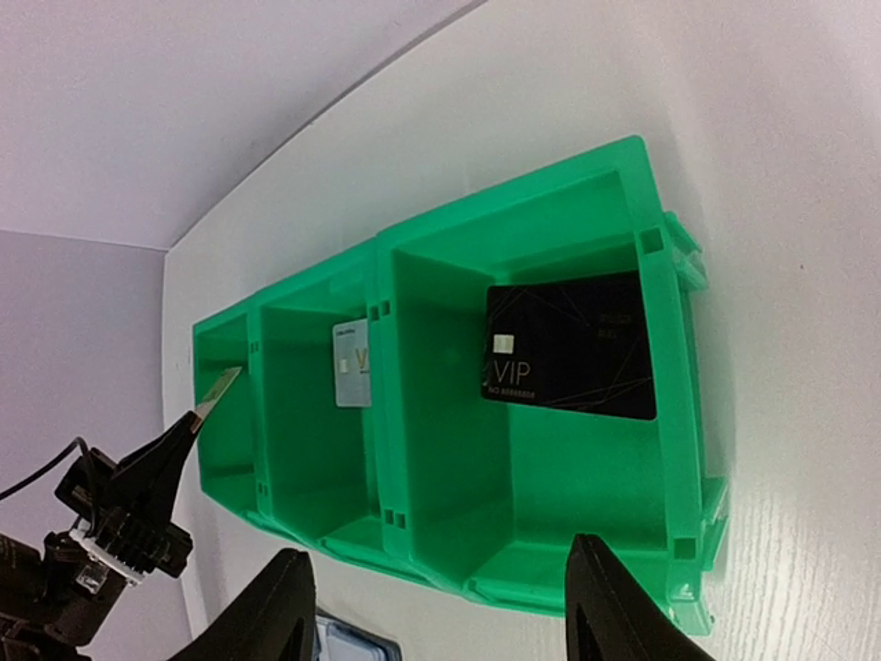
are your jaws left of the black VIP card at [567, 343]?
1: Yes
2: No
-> 1
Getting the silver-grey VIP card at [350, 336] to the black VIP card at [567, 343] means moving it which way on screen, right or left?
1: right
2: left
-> 1
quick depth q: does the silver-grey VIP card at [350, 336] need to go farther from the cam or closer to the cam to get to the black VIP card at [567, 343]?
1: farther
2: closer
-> 2
